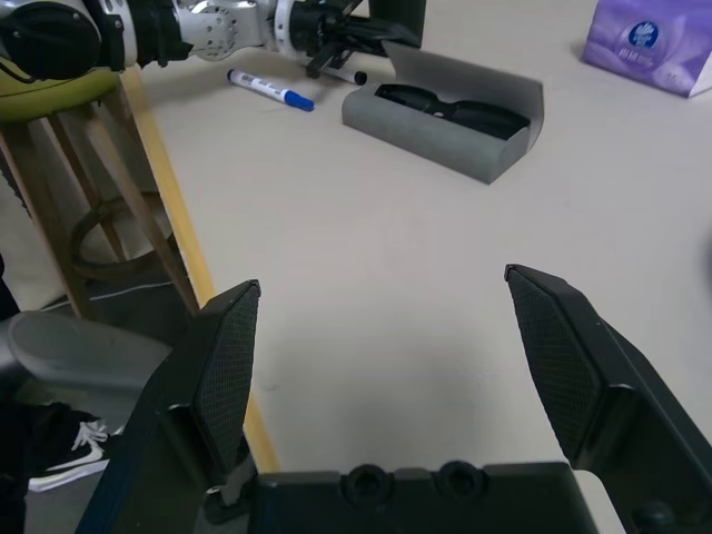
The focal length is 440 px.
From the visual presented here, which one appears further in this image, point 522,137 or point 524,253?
point 522,137

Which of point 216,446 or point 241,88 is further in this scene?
point 241,88

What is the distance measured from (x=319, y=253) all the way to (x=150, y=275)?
48.01 inches

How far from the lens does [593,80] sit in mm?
445

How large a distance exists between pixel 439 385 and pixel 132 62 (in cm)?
39.4

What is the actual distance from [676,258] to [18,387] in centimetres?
47.8

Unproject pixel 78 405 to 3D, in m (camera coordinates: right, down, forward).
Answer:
(-0.235, 0.121, 0.376)

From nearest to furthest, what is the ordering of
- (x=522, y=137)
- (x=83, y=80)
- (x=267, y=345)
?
1. (x=267, y=345)
2. (x=522, y=137)
3. (x=83, y=80)

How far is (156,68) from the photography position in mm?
535

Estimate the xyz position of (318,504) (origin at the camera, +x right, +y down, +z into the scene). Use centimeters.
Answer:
(-0.4, 3.3, 6.0)

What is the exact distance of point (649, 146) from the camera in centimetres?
35.6

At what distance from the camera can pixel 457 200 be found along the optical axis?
1.059 feet

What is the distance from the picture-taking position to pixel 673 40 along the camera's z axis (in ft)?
1.287

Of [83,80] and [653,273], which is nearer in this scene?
[653,273]

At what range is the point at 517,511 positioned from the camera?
0.191 ft

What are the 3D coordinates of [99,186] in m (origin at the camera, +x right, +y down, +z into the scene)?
(-0.679, -0.216, 1.179)

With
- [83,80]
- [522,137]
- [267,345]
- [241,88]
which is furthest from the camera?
[83,80]

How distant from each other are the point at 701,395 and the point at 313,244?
22.7 centimetres

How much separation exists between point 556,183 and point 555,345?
271 mm

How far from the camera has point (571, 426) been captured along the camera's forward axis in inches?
3.53

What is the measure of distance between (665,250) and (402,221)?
0.168 meters

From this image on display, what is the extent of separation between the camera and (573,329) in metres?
0.091

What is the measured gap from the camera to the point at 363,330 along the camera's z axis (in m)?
0.246
